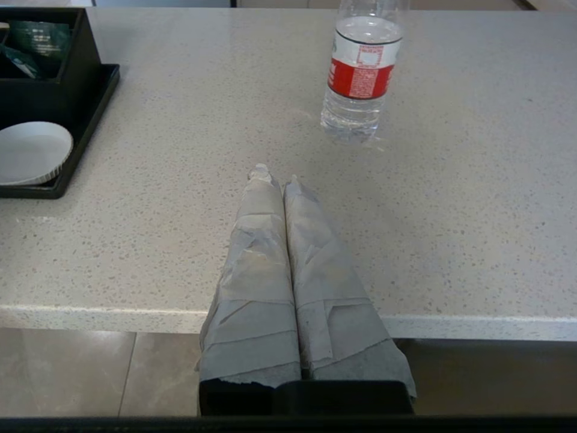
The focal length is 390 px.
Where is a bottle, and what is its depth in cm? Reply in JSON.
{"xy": [368, 27], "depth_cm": 36.2}
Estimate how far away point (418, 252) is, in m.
0.348
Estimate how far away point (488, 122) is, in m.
0.467
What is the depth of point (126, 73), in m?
0.540
